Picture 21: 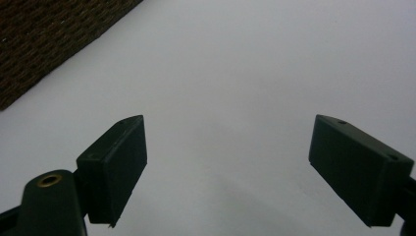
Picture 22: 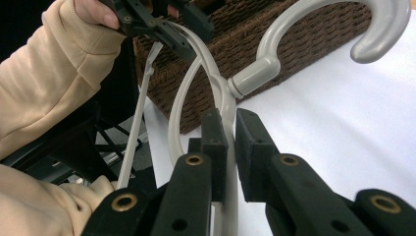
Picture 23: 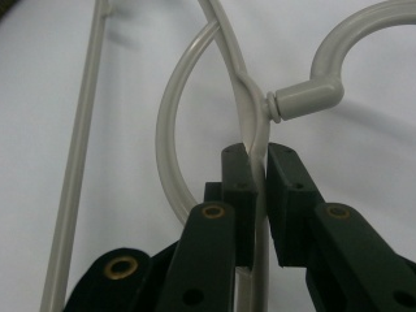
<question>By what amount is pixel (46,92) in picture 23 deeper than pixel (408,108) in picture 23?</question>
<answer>68 millimetres.</answer>
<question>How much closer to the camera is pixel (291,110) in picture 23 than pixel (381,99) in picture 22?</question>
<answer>177 millimetres.</answer>
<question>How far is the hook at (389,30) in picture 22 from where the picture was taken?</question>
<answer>95 millimetres.</answer>
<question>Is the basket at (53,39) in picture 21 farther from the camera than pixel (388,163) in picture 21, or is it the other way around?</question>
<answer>The basket at (53,39) in picture 21.</answer>
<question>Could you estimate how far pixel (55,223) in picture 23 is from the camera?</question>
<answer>187 millimetres.</answer>
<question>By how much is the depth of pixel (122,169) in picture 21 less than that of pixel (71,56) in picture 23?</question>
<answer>154 millimetres.</answer>
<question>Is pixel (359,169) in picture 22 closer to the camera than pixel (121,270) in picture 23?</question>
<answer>No.</answer>
